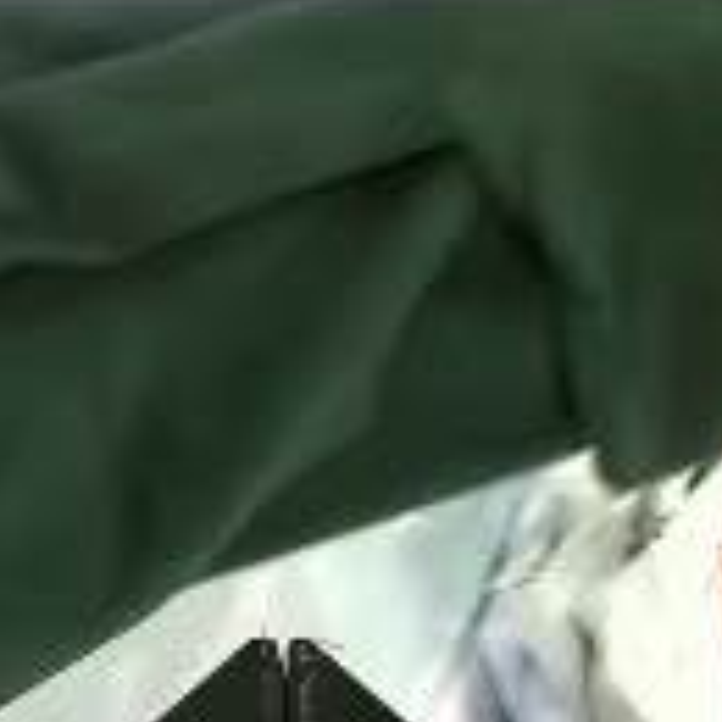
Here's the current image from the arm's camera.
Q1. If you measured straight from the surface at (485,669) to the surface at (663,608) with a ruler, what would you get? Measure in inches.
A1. roughly 3.5 inches

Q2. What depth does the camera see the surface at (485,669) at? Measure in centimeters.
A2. roughly 58.5 centimeters

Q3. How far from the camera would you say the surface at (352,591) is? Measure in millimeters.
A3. roughly 480 millimeters

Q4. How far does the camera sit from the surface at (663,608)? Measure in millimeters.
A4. roughly 606 millimeters

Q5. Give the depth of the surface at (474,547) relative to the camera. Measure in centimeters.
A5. roughly 57.3 centimeters

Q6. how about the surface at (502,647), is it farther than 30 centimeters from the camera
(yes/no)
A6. yes

